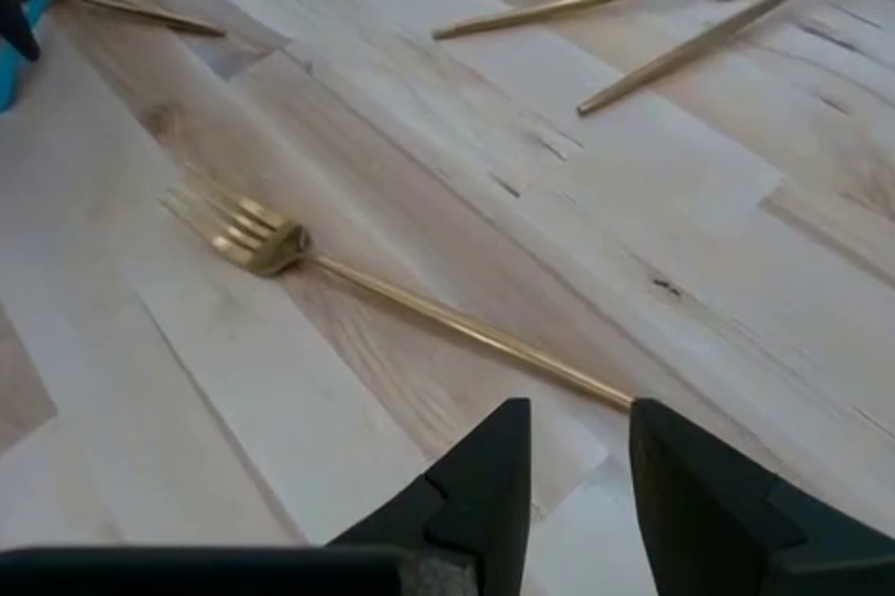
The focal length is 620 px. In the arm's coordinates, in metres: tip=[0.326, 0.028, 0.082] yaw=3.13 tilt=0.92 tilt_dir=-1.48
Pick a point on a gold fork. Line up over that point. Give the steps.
Gold fork: pixel (402, 298)
Where the gripper would land: (601, 538)
Error right in the image ≈ -0.067 m
Error up in the image ≈ 0.085 m
Image right, in the arm's axes = (cos(yaw), sin(yaw)) = (cos(3.13), sin(3.13)) = (-1.000, 0.012)
Image up, in the arm's axes = (-sin(yaw), cos(yaw)) = (-0.012, -1.000)
Move = error right × image right + error up × image up = -0.067 × (-1.000, 0.012) + 0.085 × (-0.012, -1.000) = (0.066, -0.086) m
New position = tip + move = (0.326, 0.028) + (0.066, -0.086) = (0.392, -0.058) m
Length of the move = √(0.066² + (-0.086)²) = 0.108 m
Lined up before the move (within 0.02 m)? 0.108 ≥ 0.02, so no
